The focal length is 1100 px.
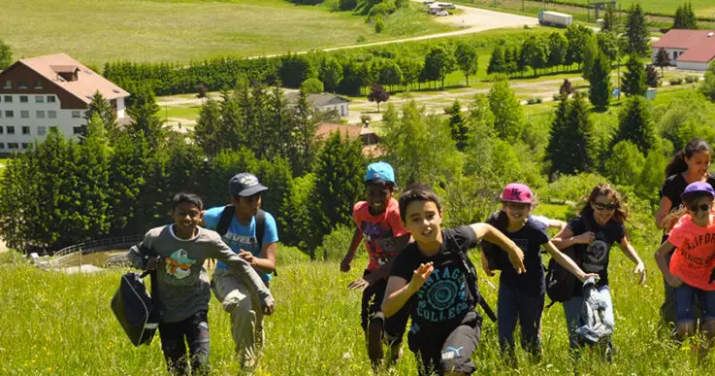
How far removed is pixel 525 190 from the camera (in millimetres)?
8431

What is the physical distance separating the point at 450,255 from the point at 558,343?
112 inches

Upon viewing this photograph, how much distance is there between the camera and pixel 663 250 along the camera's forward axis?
8892 mm

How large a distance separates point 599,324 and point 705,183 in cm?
144

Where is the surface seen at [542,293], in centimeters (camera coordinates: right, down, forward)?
(147, 84, 874)

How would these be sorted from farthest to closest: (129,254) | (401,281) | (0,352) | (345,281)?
(345,281), (0,352), (129,254), (401,281)

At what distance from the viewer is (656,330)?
30.1 ft

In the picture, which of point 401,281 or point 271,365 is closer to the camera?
point 401,281

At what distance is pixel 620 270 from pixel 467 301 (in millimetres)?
8880

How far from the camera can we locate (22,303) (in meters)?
12.8

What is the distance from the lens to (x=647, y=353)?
8.38 meters

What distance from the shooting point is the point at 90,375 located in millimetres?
8589

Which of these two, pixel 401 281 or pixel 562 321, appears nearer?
pixel 401 281

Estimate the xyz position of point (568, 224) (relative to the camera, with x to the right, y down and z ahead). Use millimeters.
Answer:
(1776, 311, 9257)

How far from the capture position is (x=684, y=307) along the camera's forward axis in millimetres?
8833

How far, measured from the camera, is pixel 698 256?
8.80 meters

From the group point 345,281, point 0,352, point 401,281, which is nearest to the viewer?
point 401,281

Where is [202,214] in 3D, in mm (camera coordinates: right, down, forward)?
(-1269, 214, 9099)

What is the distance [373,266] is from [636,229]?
1813cm

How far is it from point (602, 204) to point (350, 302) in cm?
417

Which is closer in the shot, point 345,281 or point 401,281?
point 401,281

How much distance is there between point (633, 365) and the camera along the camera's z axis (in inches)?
313

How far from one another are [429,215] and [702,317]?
10.2 ft
